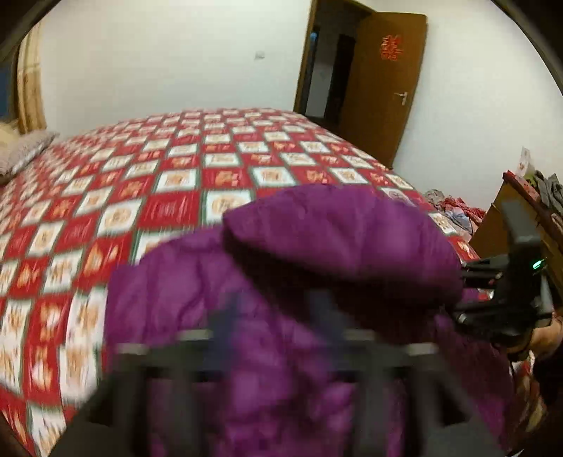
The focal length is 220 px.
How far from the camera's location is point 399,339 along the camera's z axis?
185 mm

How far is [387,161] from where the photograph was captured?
2.11 m

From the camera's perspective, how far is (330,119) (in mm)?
3797

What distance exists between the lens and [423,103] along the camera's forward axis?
1.47 metres

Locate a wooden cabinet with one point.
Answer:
(493, 232)

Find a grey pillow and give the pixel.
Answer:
(25,154)

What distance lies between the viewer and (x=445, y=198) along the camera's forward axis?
142.7 centimetres

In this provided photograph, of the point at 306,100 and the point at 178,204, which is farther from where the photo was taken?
the point at 306,100

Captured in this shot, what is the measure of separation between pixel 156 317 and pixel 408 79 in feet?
8.48

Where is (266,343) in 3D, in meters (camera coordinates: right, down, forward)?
(-0.008, 0.089, 0.171)

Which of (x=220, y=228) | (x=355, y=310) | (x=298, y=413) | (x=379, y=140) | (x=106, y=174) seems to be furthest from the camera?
(x=379, y=140)

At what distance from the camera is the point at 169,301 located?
0.589 feet

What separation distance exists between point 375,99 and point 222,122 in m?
2.13

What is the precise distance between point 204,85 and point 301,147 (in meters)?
1.70

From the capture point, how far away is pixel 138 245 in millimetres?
264

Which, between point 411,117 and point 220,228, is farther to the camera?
point 411,117

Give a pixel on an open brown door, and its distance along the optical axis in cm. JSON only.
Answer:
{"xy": [383, 88], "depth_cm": 175.9}

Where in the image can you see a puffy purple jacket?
(337, 239)

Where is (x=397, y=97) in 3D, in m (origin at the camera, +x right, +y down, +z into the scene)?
(1.296, -1.515, 1.654)

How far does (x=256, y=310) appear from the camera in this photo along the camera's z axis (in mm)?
193

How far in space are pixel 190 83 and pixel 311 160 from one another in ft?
5.95
